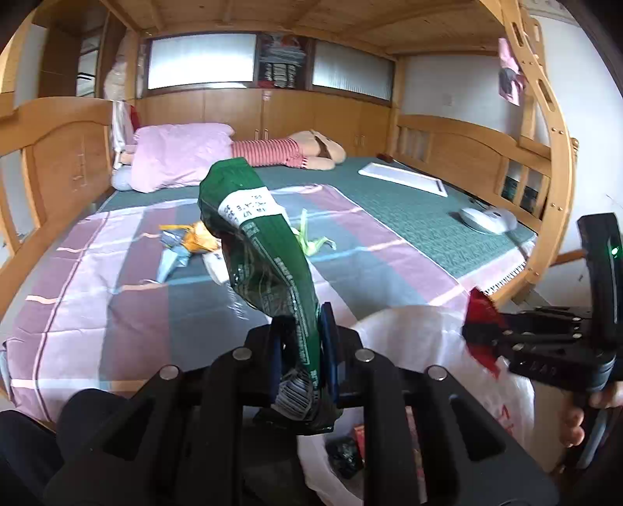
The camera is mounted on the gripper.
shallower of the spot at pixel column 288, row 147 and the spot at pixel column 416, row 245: the spot at pixel column 416, row 245
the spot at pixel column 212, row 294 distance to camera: 39 centimeters
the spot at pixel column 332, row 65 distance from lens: 137 centimeters
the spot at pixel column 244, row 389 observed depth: 6 centimeters
